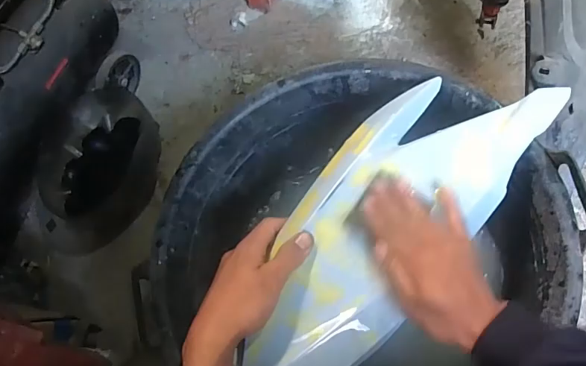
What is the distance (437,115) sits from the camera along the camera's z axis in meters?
0.504

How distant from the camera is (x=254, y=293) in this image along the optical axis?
0.362m

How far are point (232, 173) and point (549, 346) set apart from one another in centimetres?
40.5

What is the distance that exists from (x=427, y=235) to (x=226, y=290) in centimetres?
17.3

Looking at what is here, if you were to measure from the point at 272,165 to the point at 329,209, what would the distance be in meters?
0.199

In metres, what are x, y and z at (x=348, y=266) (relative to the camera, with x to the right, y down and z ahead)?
(0.050, 0.075, 0.405)

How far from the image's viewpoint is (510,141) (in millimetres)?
457

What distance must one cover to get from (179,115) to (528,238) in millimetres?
681

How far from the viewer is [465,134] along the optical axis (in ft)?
1.497

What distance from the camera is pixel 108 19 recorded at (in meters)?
0.810

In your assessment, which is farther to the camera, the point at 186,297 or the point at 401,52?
the point at 401,52

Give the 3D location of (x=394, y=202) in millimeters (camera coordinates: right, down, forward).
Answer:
(92, 17, 409)

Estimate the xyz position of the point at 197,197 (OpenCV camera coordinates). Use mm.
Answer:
(-114, 17, 539)

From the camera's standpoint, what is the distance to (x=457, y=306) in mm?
340

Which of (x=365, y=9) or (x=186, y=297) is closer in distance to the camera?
(x=186, y=297)

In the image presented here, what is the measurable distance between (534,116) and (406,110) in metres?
0.154

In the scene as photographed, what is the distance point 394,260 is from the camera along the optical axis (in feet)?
1.218

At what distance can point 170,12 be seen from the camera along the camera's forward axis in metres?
1.015

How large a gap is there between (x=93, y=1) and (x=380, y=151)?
0.647 meters

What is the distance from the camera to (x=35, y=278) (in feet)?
2.577
